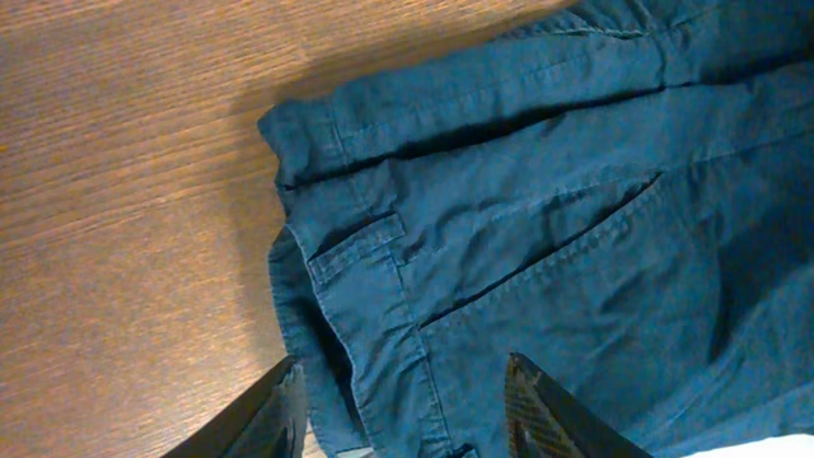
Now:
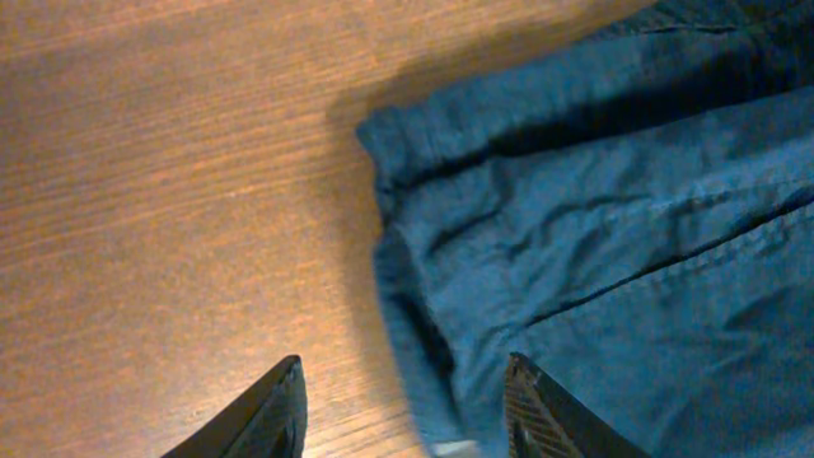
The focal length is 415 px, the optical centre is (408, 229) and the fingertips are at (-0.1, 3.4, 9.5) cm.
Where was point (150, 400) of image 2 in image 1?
[88, 418]
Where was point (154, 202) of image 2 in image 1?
[78, 212]
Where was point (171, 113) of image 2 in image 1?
[89, 117]
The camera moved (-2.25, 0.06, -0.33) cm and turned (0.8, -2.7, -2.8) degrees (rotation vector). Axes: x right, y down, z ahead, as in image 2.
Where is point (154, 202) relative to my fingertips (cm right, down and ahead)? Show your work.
Same point in image 1: (78, 212)
Lens distortion: small
Corrected for the turn = (78, 212) rotated by (-0.8, 2.7, 2.8) degrees = (110, 203)
Shift in x = 110 - 154 = -44 px
Pixels from centre = 110 - 408 = -298 px
Depth = (focal length × move right - pixels from centre × move ahead) / shift = (415 × (-2.25) - (-298) × (-0.33)) / (-44) = (-933.75 - 98.34) / (-44) = -1032.09 / (-44) = 23.5 cm
Right of the camera ≈ -14.6 cm
Down from the camera ≈ -1.5 cm
Offset = (right, down, depth) - fingertips = (-14.6, -1.5, 23.5) - (-0.1, 3.4, 9.5) = (-14.5, -4.9, 14.0) cm
Between the fingers? no
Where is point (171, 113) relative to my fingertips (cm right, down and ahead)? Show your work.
Same point in image 1: (89, 117)
Lens distortion: small
Corrected for the turn = (89, 117) rotated by (-0.8, 2.7, 2.8) degrees = (126, 112)
Shift in x = 126 - 171 = -45 px
Pixels from centre = 126 - 408 = -282 px
Depth = (focal length × move right - pixels from centre × move ahead) / shift = (415 × (-2.25) - (-282) × (-0.33)) / (-45) = (-933.75 - 93.06) / (-45) = -1026.81 / (-45) = 22.8 cm
Right of the camera ≈ -13.2 cm
Down from the camera ≈ -6.5 cm
Offset = (right, down, depth) - fingertips = (-13.2, -6.5, 22.8) - (-0.1, 3.4, 9.5) = (-13.1, -9.9, 13.3) cm
Between the fingers? no
